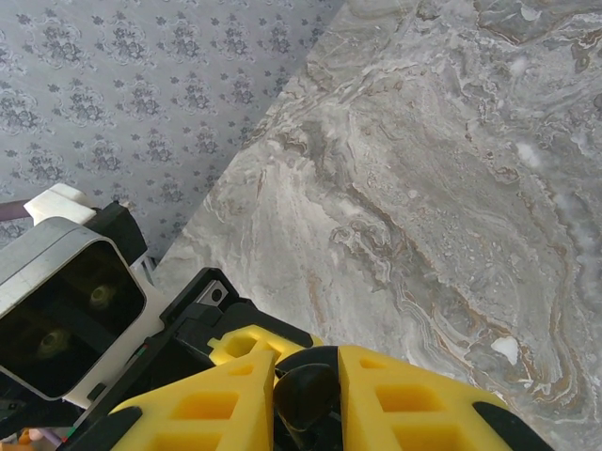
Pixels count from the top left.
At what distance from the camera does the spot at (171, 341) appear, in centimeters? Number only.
14.7
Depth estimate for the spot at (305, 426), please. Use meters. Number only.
0.091
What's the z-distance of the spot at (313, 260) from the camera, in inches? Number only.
18.0
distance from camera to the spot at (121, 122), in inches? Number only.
23.5
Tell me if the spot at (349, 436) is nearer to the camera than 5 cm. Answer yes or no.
no
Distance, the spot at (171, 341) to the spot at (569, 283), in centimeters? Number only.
29.7
